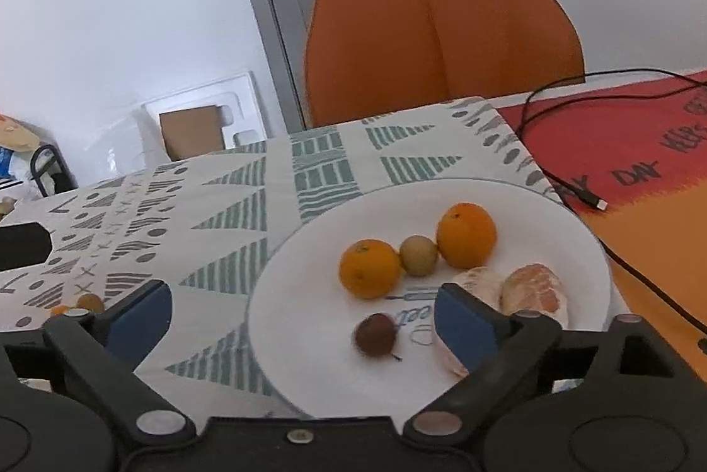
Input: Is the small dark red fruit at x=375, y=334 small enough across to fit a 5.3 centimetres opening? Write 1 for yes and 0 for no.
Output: 1
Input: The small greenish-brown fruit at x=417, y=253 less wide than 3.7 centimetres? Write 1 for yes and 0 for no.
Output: 1
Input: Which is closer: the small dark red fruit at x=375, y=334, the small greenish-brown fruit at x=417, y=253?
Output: The small dark red fruit is in front.
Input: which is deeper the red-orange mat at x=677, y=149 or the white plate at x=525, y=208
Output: the red-orange mat
